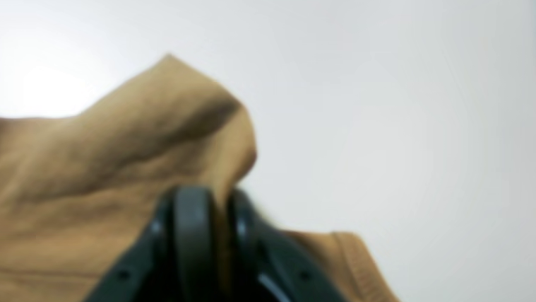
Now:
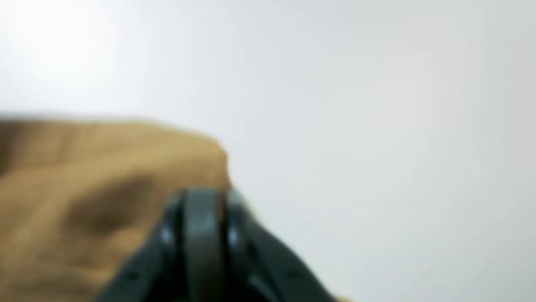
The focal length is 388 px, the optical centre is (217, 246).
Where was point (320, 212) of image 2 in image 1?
[305, 169]
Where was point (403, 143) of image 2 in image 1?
[379, 104]
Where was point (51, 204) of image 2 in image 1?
[38, 154]
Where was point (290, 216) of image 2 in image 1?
[276, 174]
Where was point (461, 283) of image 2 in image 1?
[465, 232]
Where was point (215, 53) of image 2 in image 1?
[195, 42]
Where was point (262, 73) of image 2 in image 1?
[239, 55]
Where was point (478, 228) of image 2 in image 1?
[471, 177]
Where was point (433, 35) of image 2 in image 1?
[392, 16]
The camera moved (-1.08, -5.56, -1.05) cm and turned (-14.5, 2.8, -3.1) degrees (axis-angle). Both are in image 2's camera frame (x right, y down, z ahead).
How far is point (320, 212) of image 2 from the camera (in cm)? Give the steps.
In image 1: (305, 169)
Lens distortion: small
With the camera's turn undone = (305, 169) rotated by (14.5, -2.8, 3.1) degrees = (299, 66)
Shift in y = 66 - 212 = -146 px
Pixels from centre = 66 - 246 = -180 px
Depth = (focal length × move down - pixels from centre × move ahead) / shift = (388 × (-5.56) - (-180) × (-1.05)) / (-146) = (-2157.28 - 189) / (-146) = -2346.28 / (-146) = 16.1 cm
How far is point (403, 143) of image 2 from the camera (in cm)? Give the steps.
In image 1: (379, 104)
Lens distortion: small
With the camera's turn undone = (379, 104) rotated by (14.5, -2.8, 3.1) degrees = (388, -7)
Shift in y = -7 - 143 = -150 px
Pixels from centre = -7 - 246 = -253 px
Depth = (focal length × move down - pixels from centre × move ahead) / shift = (388 × (-5.56) - (-253) × (-1.05)) / (-150) = (-2157.28 - 265.65) / (-150) = -2422.93 / (-150) = 16.2 cm
